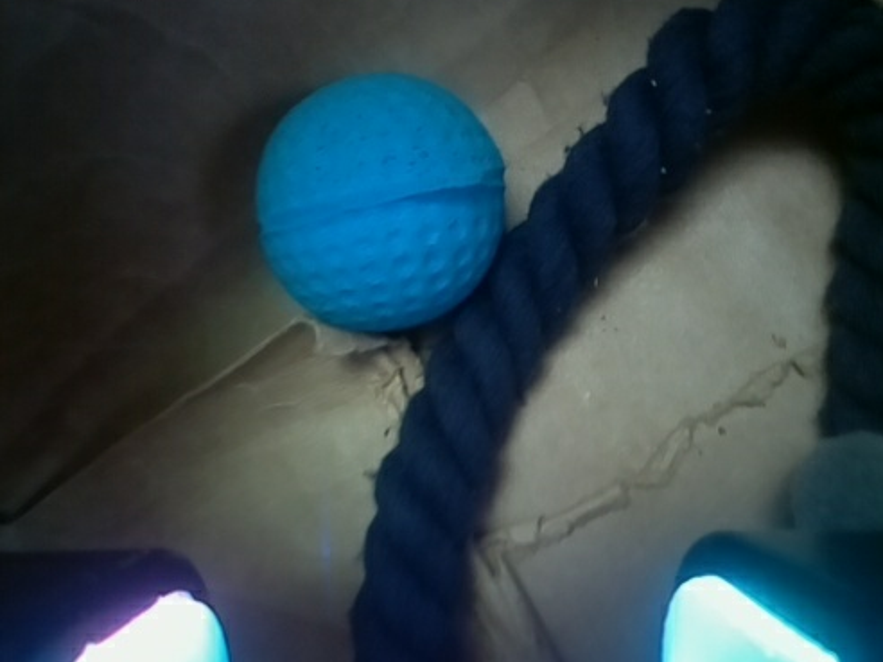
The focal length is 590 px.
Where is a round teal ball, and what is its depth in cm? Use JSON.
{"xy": [379, 173], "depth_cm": 8.1}
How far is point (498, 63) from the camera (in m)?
0.111
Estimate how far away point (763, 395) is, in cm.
10.2
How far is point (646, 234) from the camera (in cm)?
10.9
